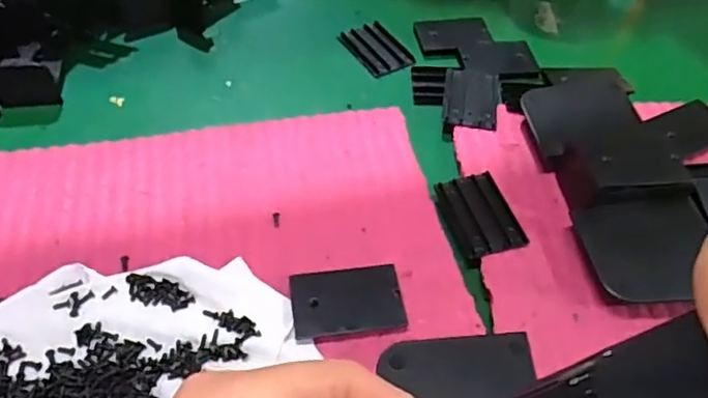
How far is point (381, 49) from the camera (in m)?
0.460
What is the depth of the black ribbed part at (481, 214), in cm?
35.3
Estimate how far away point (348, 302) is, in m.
0.309
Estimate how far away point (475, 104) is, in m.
0.420
